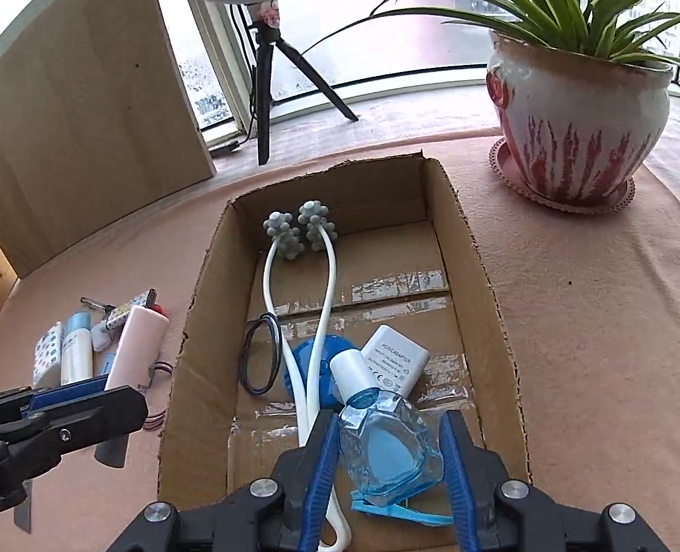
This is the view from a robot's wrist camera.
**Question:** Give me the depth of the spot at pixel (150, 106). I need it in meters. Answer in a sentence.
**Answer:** Along the camera's viewing axis, the spot at pixel (150, 106) is 0.412 m out.

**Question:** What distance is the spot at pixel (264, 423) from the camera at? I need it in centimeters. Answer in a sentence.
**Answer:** In camera coordinates, the spot at pixel (264, 423) has a depth of 21.1 cm.

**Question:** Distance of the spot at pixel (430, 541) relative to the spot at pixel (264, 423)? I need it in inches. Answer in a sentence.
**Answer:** The 3D distance between the spot at pixel (264, 423) and the spot at pixel (430, 541) comes to 4.8 in.

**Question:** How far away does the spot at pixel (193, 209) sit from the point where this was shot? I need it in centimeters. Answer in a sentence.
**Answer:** Relative to the camera, the spot at pixel (193, 209) sits at a depth of 43.0 cm.

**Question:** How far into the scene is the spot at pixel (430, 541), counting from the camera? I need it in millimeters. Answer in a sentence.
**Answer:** Measured from the camera, the spot at pixel (430, 541) is 140 mm away.

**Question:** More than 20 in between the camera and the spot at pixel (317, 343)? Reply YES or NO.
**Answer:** NO.

